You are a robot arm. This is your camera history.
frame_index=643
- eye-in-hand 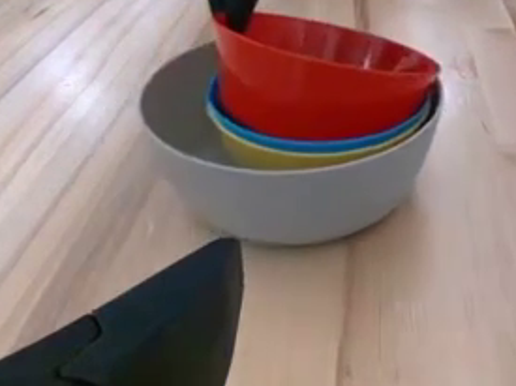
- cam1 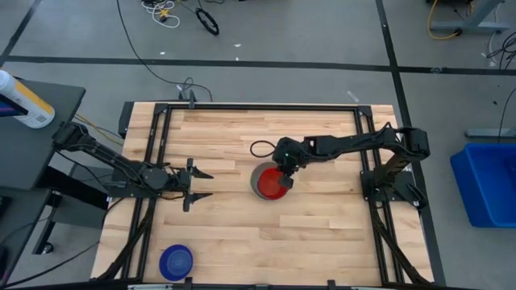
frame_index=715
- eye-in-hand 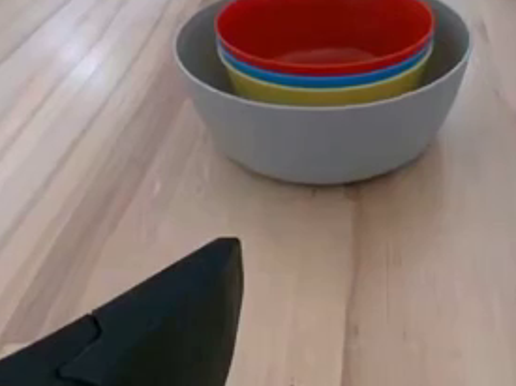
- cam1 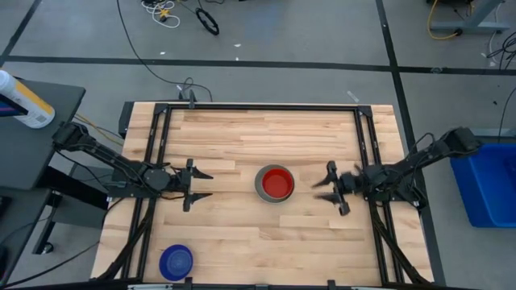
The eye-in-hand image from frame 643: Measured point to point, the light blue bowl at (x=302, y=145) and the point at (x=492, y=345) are 12 centimeters apart.
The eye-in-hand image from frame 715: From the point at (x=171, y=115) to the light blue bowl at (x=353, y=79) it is 14 centimeters.
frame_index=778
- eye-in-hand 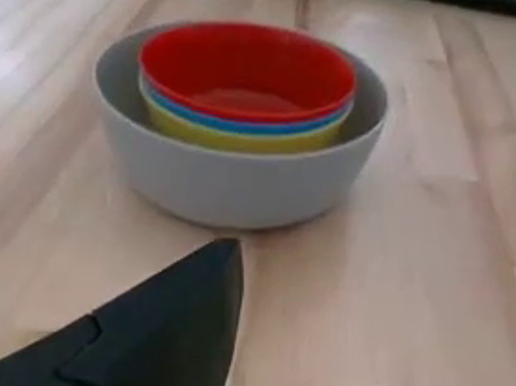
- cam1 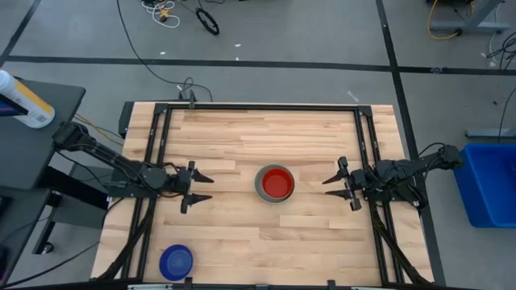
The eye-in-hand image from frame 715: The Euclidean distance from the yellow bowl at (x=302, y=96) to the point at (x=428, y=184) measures 8 centimeters.
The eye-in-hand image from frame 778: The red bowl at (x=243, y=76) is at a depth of 36 centimeters.
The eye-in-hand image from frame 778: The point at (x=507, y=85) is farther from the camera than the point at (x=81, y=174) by 16 centimeters.
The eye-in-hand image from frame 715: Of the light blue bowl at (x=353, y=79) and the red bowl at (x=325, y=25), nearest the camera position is the light blue bowl.
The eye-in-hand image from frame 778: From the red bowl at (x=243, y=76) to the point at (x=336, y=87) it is 6 centimeters.
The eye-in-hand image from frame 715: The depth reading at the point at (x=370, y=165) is 29 centimeters.
